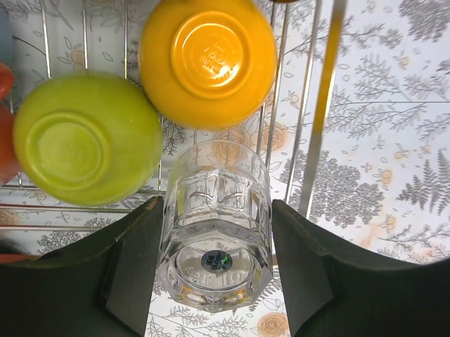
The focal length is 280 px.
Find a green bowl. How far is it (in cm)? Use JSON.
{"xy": [88, 131], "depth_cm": 17.6}
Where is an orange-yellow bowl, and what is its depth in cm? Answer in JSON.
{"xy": [208, 52], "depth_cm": 17.0}
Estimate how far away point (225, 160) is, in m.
0.14
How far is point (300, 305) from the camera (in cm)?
8.8
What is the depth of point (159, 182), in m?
0.27
